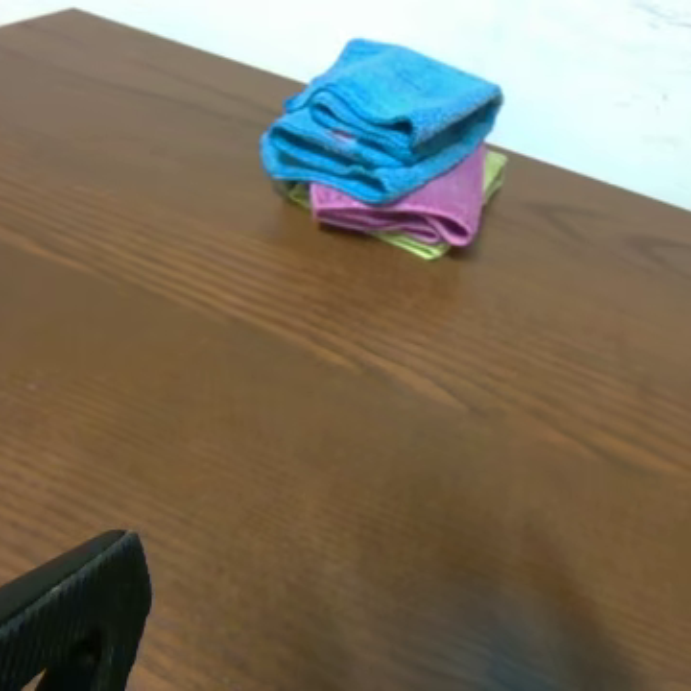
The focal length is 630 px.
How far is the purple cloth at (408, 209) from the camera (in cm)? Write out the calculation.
Actual span ≈ 10.0 cm
Edge pixels: (338, 226), (482, 192)
Apparent span = sqrt((482 - 338)^2 + (226 - 192)^2) = 148 px
Depth = focal length * actual span / apparent span = 630 * 10.0 / 148 = 42.6 cm
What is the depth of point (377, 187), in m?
0.392
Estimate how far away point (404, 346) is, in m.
0.358
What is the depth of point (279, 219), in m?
0.430
